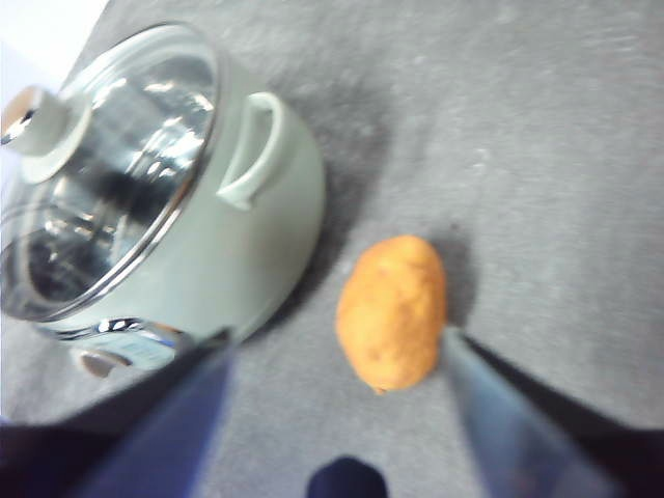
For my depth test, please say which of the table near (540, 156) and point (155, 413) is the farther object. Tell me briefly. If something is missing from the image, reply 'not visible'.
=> Of the table near (540, 156) and point (155, 413), the camera is farther from the table near (540, 156).
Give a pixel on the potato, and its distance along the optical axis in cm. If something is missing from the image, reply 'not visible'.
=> (394, 309), 27 cm
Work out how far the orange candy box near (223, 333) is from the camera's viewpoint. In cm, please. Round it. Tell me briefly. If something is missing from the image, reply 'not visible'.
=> not visible
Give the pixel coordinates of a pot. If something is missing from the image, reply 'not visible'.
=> (209, 239)
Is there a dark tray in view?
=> No.
